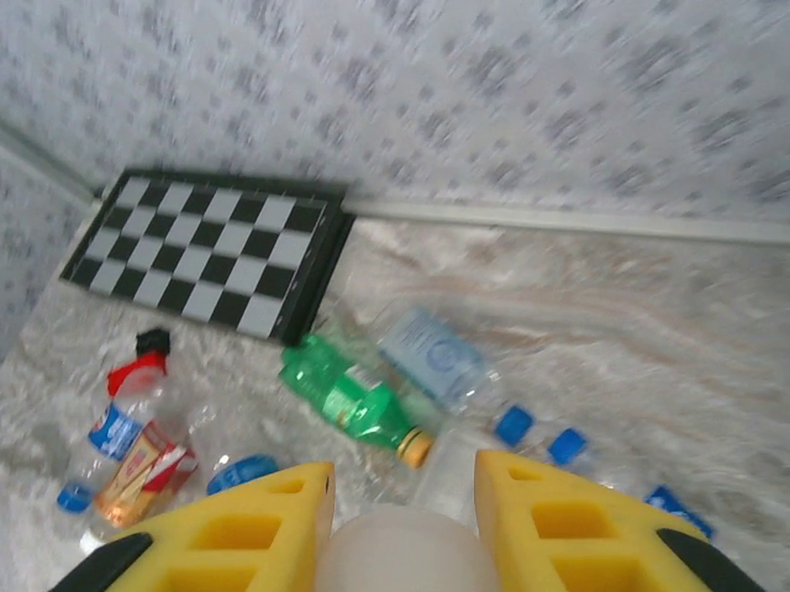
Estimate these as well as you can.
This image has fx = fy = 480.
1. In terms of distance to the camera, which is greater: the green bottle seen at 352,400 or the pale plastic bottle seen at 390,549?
the green bottle
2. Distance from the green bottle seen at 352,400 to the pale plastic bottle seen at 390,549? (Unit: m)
0.333 metres
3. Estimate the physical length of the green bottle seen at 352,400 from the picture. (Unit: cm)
16.0 centimetres
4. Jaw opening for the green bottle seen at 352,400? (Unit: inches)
2.1 inches
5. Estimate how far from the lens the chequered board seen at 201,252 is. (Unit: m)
0.562 metres
